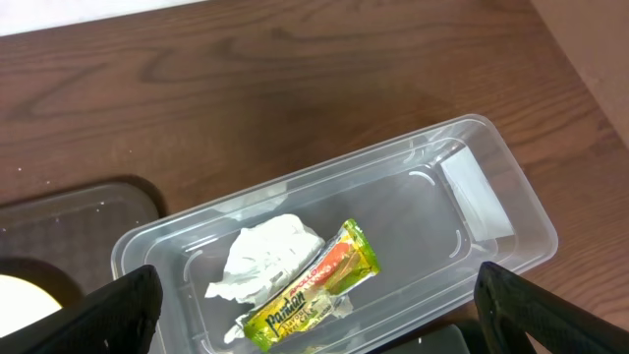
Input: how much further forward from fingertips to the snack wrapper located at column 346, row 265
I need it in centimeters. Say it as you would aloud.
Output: Fifteen centimetres.
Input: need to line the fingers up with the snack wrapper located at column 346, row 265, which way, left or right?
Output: Right.
